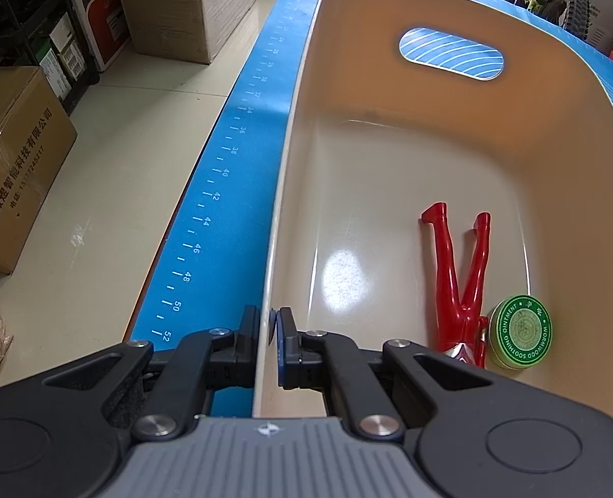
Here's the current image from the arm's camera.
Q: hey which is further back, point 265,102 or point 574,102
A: point 265,102
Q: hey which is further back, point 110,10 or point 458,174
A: point 110,10
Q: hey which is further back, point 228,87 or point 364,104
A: point 228,87
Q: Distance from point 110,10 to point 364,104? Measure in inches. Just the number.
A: 34.7
